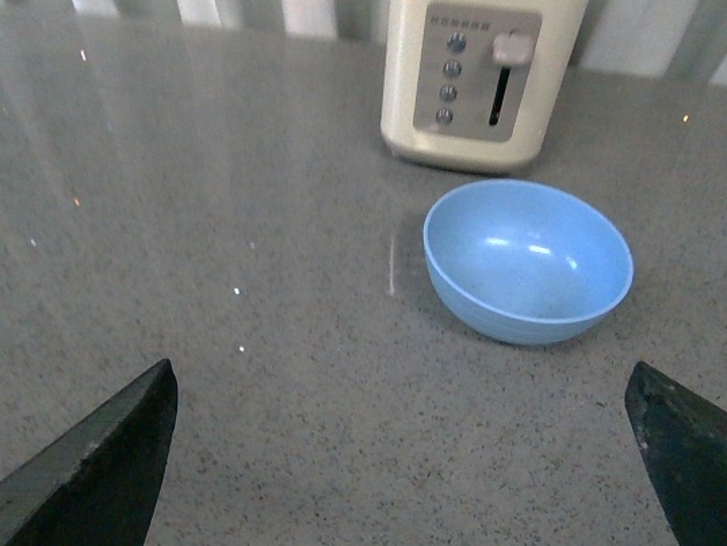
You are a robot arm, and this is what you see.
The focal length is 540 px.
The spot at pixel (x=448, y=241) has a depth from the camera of 39cm.
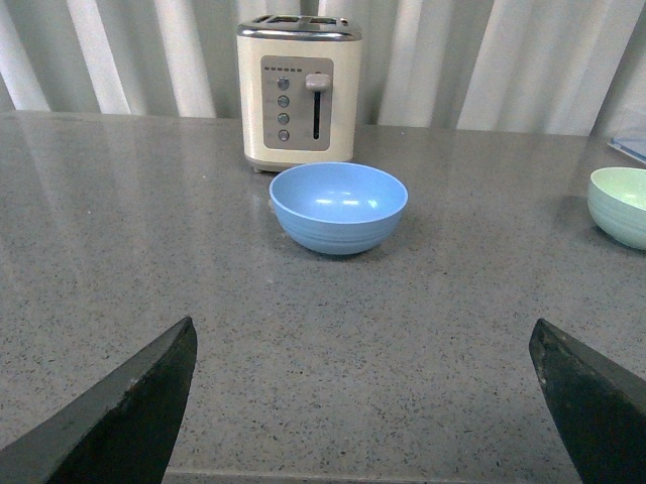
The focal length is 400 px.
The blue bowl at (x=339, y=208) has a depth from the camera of 45cm.
